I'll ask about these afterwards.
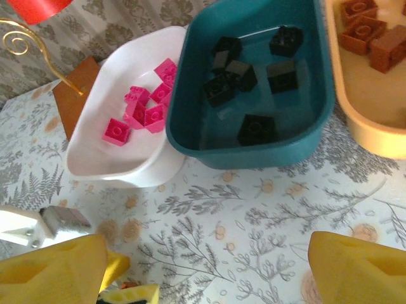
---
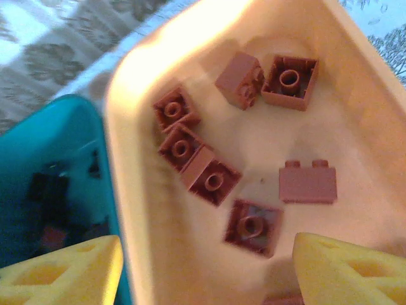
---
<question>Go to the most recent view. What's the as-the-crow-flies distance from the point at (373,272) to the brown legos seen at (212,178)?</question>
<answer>12.1 centimetres or so.</answer>
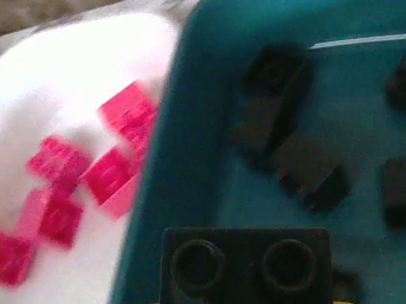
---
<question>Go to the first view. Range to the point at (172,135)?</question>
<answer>Estimated at 25.7 centimetres.</answer>
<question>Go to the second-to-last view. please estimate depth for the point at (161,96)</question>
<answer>Approximately 22.0 centimetres.</answer>
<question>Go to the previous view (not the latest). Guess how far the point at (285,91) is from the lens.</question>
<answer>It's 18.1 centimetres away.</answer>
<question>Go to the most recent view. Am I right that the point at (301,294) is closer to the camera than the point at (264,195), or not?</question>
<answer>yes</answer>
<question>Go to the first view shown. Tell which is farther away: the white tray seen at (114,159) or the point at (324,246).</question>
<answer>It would be the white tray seen at (114,159).</answer>
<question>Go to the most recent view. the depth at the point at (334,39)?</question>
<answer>It's roughly 27.8 centimetres from the lens.</answer>
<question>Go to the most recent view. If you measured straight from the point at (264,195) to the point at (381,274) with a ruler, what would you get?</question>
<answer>Around 7.5 centimetres, point to point.</answer>
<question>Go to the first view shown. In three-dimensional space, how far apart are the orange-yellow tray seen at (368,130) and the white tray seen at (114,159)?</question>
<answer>Just about 32.6 centimetres.</answer>
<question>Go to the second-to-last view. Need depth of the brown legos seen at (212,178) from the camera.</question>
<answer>Around 18.2 centimetres.</answer>
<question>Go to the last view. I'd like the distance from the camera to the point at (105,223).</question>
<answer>I'd estimate 30.0 centimetres.</answer>
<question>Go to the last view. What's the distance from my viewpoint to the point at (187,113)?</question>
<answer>24.2 centimetres or so.</answer>
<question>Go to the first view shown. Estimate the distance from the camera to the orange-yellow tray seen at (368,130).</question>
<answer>Roughly 18.5 centimetres from the viewpoint.</answer>
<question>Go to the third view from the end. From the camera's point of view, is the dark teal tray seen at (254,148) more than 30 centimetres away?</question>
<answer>no</answer>
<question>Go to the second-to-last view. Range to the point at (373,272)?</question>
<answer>It's about 7.1 centimetres away.</answer>
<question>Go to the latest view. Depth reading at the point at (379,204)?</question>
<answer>Roughly 22.6 centimetres from the viewpoint.</answer>
